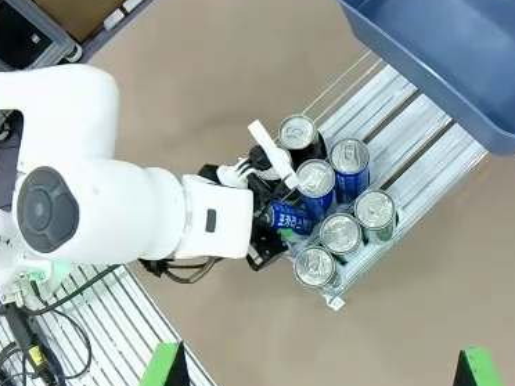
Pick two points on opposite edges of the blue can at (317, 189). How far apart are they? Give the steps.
Real size ≈ 4.3 cm
Endpoints: (299, 191), (334, 188)
Size in pixels = √((334 - 299)² + (191 - 188)²) = 35 px
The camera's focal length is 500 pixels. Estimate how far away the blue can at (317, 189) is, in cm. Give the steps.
Depth = focal length × real size / size in pixels = 500 × 4.3 / 35 = 61.4 cm
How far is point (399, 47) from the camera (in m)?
0.485
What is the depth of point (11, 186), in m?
1.933
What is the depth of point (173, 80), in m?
0.866
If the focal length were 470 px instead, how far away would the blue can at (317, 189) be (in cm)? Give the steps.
Depth = focal length × real size / size in pixels = 470 × 4.3 / 35 = 57.7 cm
